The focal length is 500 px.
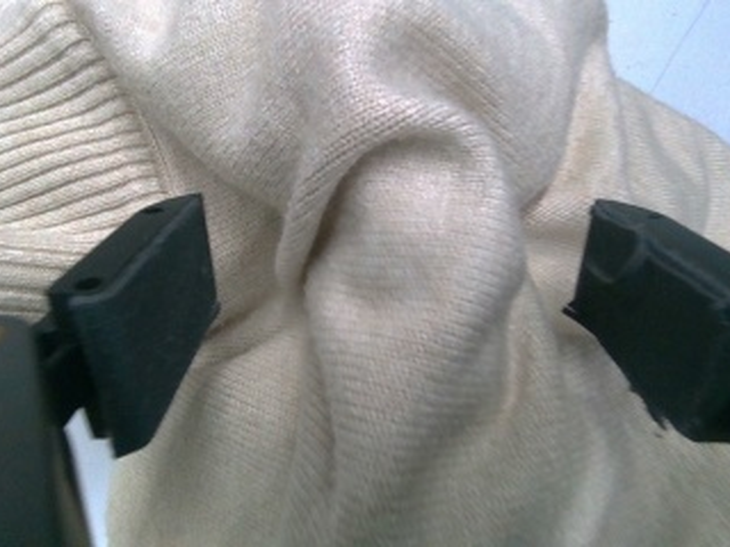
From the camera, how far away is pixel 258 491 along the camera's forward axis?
0.099 meters

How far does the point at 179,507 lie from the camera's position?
0.351ft

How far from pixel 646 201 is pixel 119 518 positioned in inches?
6.00

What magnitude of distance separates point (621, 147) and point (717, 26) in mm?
229

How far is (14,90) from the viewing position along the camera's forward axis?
0.107 metres

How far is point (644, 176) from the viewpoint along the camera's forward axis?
0.442ft

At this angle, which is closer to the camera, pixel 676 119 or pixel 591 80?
pixel 591 80

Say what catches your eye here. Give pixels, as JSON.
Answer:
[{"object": "sweater", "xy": [416, 399]}]

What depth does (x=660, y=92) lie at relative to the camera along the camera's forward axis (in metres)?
0.254

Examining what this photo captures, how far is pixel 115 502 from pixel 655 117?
0.634 ft

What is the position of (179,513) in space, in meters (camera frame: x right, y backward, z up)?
(-0.041, -0.107, -0.053)

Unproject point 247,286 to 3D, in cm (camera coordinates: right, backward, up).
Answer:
(-2.6, -10.9, -0.3)

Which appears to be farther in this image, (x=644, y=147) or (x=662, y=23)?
(x=662, y=23)

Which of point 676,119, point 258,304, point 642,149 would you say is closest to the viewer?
point 258,304

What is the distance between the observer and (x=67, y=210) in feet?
0.352

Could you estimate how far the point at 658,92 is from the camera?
0.254m

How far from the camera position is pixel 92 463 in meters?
0.161
